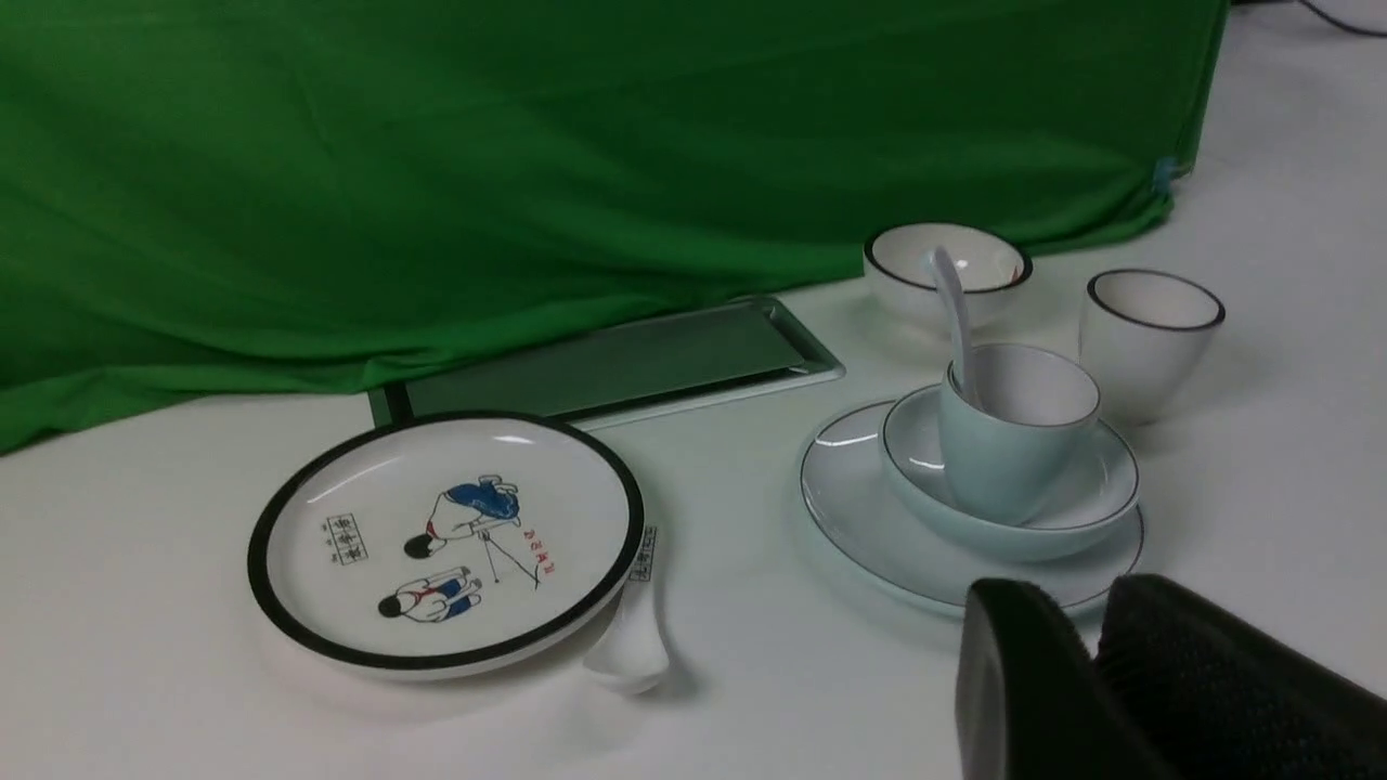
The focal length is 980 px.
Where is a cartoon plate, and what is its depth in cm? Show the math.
Location: (445, 540)
Edges: (248, 574), (643, 518)
Size in pixels = sqrt((643 - 248)^2 + (574 - 518)^2) = 399 px
True size ≈ 18.6 cm
Distance from the camera = focal length * true size / size in pixels = 980 * 18.6 / 399 = 45.7 cm
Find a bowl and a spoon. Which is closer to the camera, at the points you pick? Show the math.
Bowl: pixel (989, 258), depth ≈ 70.4 cm
Spoon: pixel (941, 263), depth ≈ 50.2 cm
Compare the depths: 50.2 < 70.4
Answer: spoon
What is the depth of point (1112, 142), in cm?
81.8
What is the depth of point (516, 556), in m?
0.492
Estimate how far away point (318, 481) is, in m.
0.518
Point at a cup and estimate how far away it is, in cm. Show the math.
Location: (1009, 442)
Edges: (941, 397), (1069, 461)
Size in pixels = sqrt((1069 - 941)^2 + (461 - 397)^2) = 143 px
True size ≈ 6.7 cm
Distance from the camera = focal length * true size / size in pixels = 980 * 6.7 / 143 = 45.9 cm
